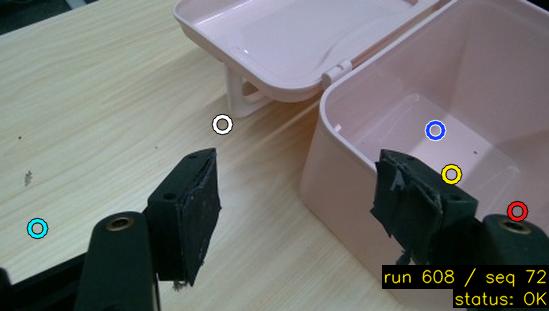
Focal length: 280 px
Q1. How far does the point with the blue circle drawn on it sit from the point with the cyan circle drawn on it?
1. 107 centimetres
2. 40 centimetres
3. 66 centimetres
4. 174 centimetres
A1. 2

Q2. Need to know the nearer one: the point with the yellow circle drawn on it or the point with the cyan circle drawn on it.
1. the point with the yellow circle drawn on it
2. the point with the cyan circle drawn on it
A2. 2

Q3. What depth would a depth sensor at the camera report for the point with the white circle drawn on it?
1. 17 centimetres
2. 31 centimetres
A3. 2

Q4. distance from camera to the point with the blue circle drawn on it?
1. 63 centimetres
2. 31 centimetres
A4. 2

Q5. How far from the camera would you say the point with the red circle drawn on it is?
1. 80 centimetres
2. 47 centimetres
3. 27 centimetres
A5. 3

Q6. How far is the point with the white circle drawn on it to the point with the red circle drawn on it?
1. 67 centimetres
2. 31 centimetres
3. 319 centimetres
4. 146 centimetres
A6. 2

